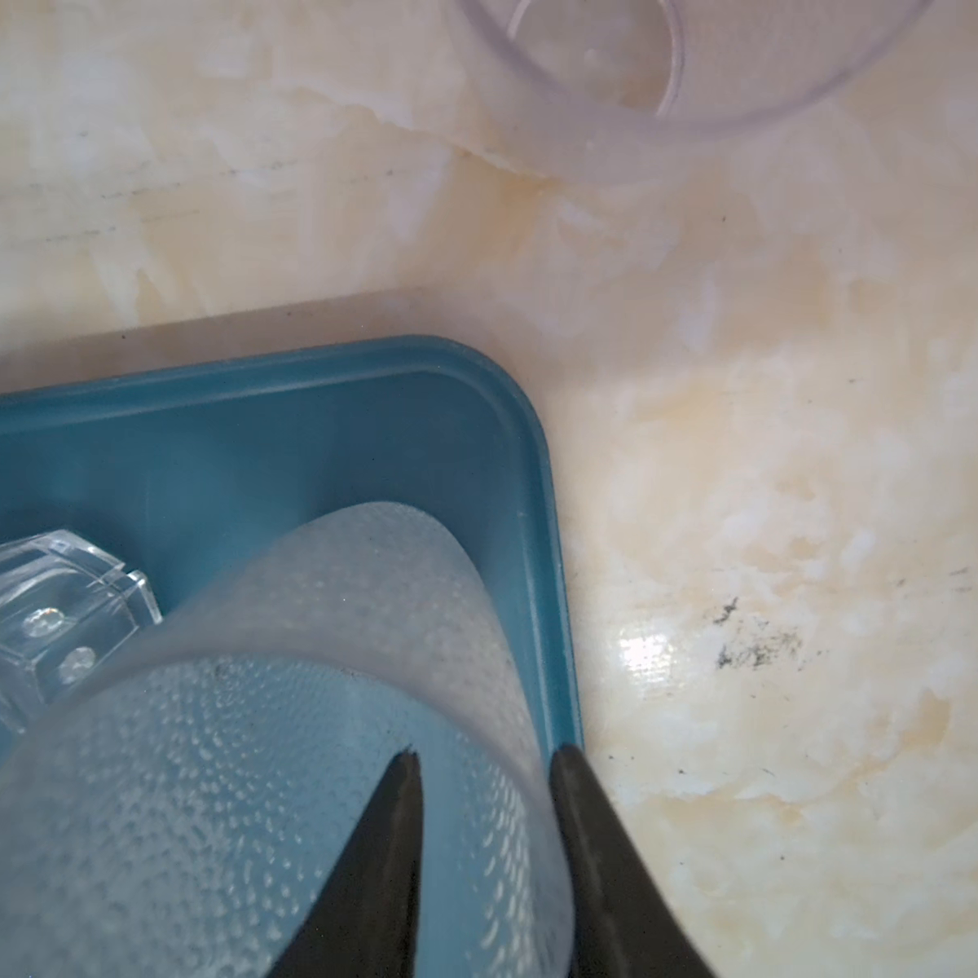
- Mirror this picture across its horizontal midline: is the tray near x=182, y=463 now left or right of centre?
1. left
2. right
- 1.
- Someone sees this photo reflected in a mirror. Which half, right or left, should they look at to find the part of the tray near x=182, y=463?
1. right
2. left
- 1.
